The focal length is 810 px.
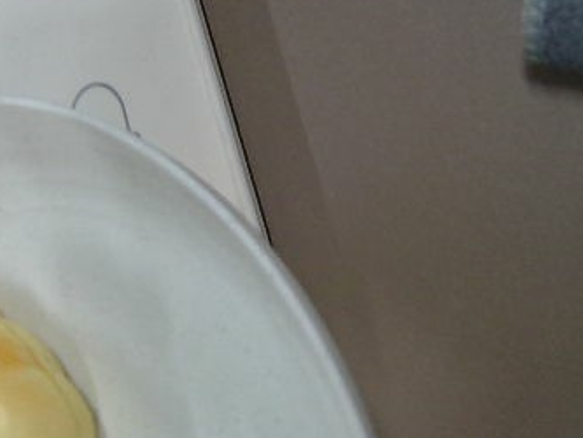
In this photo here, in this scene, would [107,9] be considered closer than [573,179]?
No

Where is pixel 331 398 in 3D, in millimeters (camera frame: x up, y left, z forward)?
(-34, -8, 155)

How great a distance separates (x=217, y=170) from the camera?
10.17 inches

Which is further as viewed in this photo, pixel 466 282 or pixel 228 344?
pixel 466 282

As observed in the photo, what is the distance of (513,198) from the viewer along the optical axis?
0.734 feet

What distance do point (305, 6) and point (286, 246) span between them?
0.07 meters

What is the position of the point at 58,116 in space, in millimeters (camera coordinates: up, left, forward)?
(21, 48, 169)

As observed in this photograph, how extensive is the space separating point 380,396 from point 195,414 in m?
0.08

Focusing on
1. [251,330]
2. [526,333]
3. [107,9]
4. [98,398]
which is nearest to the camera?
[251,330]

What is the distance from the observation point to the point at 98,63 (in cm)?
27.4

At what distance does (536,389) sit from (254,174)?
104mm

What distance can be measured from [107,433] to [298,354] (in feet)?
0.21

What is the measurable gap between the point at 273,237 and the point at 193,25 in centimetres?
7.3

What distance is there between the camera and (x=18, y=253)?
0.657 ft

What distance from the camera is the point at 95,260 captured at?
0.622 ft

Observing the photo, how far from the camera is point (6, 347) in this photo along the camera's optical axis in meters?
0.19

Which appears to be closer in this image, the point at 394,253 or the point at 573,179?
the point at 573,179

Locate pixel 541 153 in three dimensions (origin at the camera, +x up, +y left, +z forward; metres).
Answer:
(0.018, -0.069, 0.220)

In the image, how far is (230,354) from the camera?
0.570 ft

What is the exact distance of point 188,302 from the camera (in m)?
0.18

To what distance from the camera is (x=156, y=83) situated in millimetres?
265

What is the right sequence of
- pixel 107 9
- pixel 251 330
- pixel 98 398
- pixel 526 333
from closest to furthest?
pixel 251 330 → pixel 98 398 → pixel 526 333 → pixel 107 9

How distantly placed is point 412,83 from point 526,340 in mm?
80
